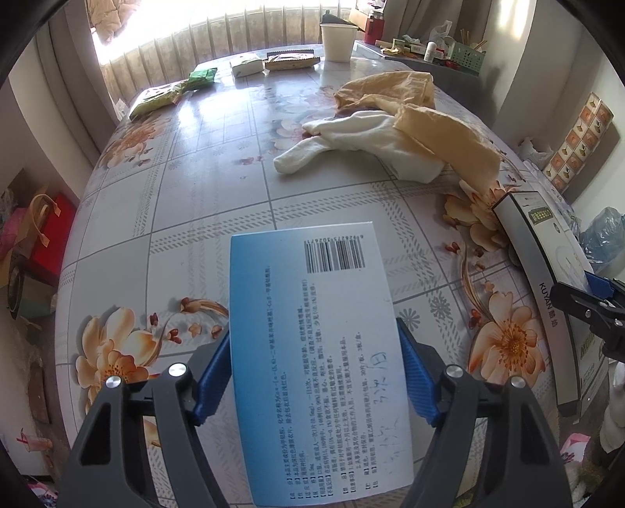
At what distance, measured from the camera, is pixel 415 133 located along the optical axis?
14.6 centimetres

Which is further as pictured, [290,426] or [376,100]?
[376,100]

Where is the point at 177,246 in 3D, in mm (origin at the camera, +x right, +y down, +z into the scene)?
(-97, -12, 154)

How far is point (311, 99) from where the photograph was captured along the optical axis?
25.3 centimetres

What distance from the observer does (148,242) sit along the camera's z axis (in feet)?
0.510

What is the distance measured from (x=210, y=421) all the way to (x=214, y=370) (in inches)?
2.14

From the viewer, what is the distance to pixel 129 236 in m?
0.158

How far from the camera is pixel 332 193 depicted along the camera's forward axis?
0.573 ft

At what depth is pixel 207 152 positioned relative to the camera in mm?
204

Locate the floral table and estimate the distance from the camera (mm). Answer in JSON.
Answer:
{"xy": [195, 188], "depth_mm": 181}

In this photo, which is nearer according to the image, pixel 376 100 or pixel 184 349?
pixel 184 349

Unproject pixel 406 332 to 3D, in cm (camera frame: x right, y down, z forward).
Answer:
(4.1, 3.1, 9.7)

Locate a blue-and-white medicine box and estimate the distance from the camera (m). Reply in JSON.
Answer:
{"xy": [316, 352], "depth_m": 0.090}

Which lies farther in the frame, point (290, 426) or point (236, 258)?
point (236, 258)

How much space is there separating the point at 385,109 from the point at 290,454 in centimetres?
26.0

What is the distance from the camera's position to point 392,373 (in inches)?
3.41

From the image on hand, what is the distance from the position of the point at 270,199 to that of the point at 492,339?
0.615 feet

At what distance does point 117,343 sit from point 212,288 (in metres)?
0.085

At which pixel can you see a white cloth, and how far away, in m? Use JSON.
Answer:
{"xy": [352, 145], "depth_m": 0.181}

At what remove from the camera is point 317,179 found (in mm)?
181

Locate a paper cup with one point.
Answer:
[338,41]

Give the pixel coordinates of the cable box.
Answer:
(547, 281)
